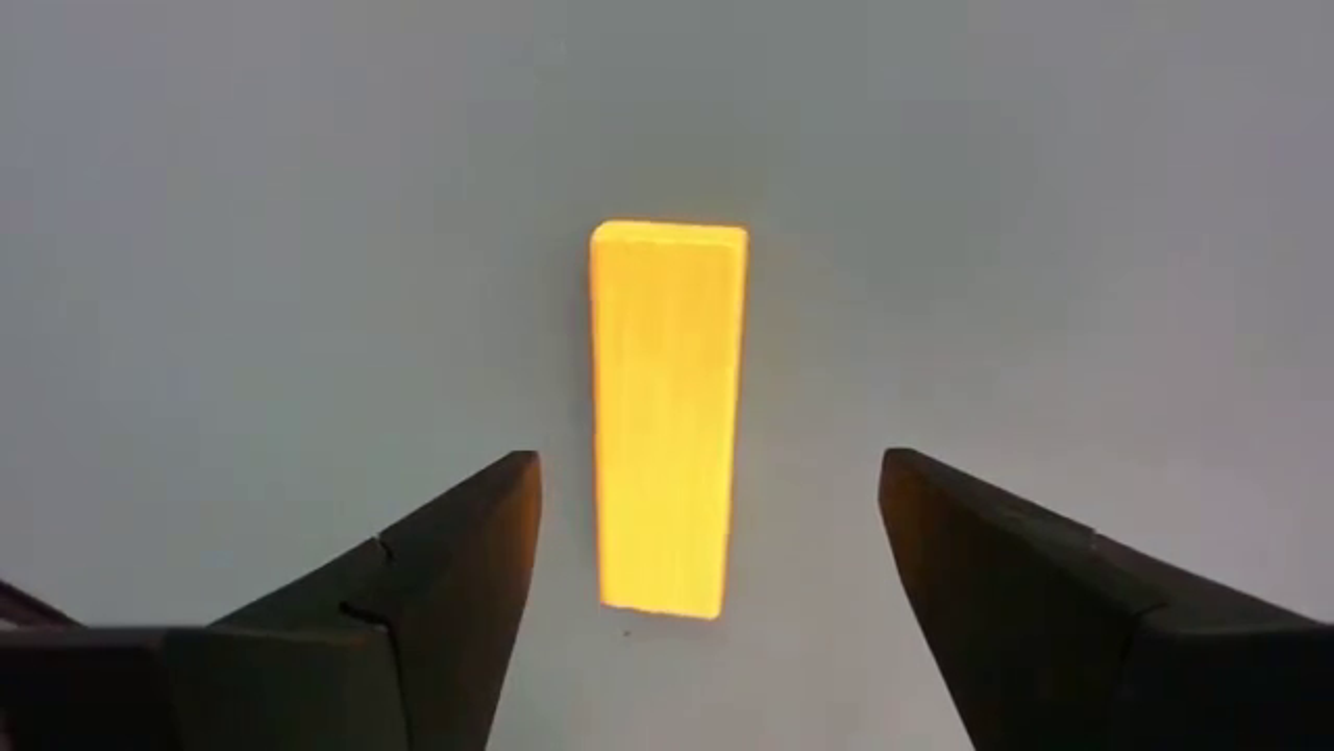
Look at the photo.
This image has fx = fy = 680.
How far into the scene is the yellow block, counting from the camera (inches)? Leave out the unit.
5.0
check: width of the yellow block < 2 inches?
yes
